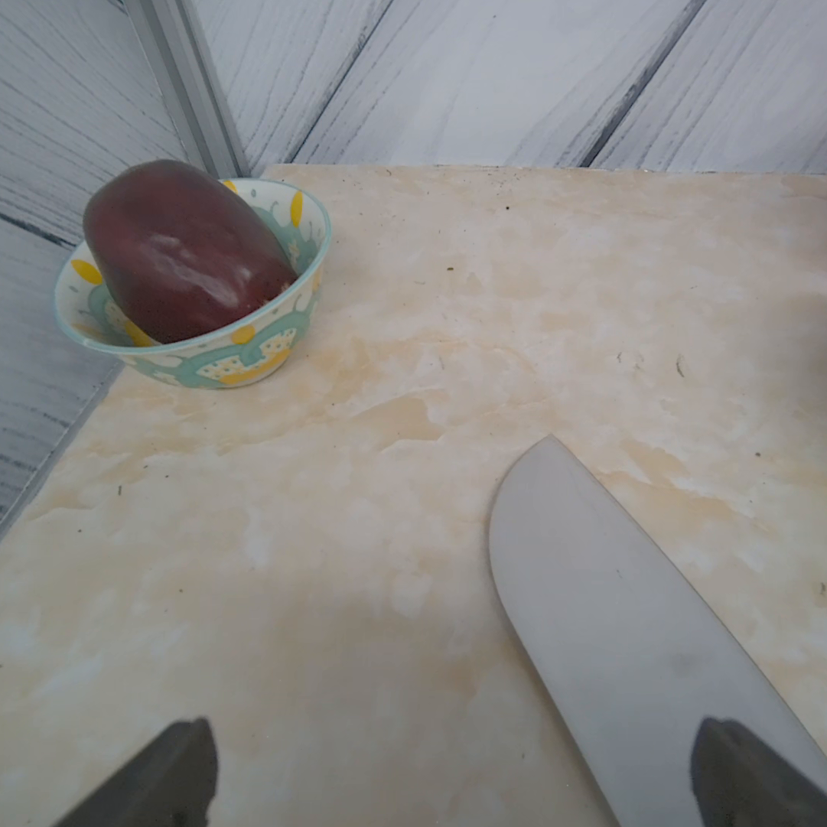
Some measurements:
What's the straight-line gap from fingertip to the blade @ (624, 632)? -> That's about 99 millimeters.
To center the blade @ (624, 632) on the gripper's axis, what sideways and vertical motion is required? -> Move the gripper 63 millimeters to the right and 43 millimeters down.
